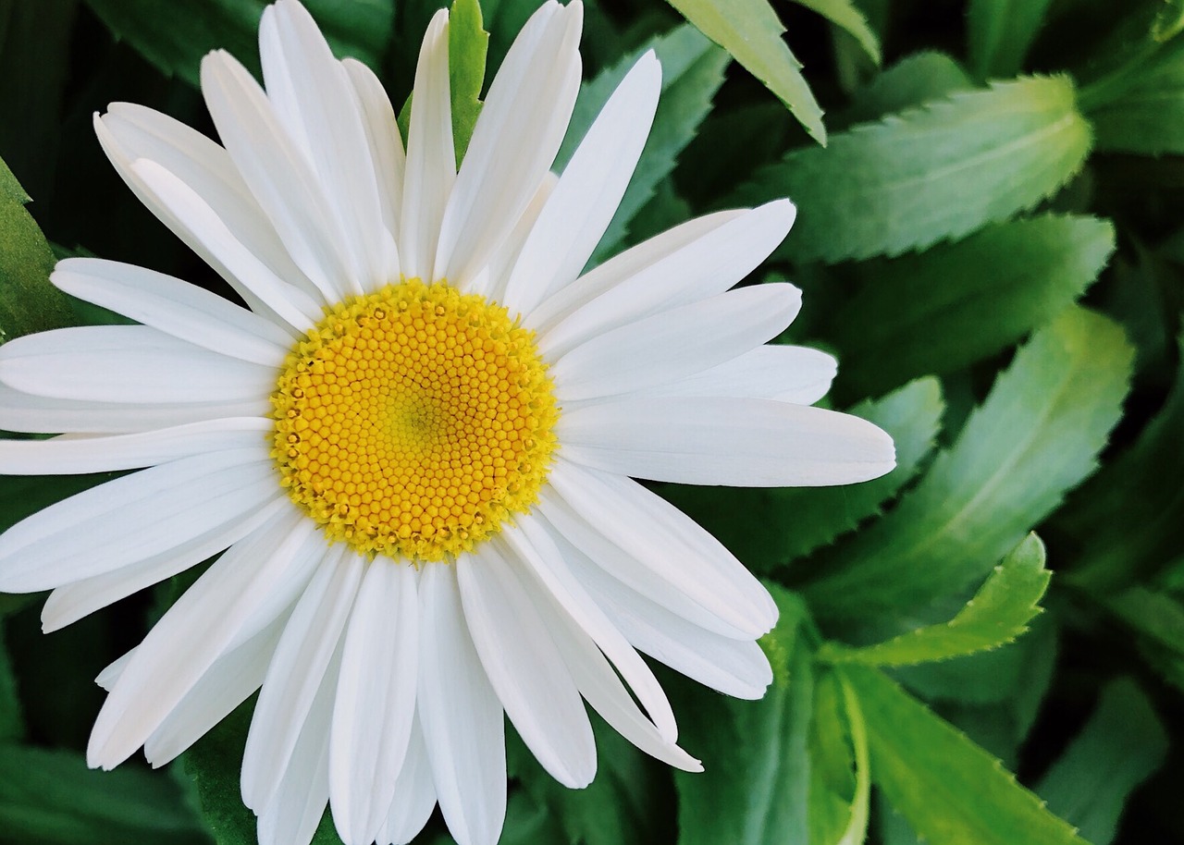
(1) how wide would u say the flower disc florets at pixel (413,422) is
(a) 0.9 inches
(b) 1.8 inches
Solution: (a)
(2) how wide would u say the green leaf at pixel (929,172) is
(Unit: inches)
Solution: 0.5 inches.
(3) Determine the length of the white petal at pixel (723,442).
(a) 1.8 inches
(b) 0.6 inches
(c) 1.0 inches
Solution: (c)
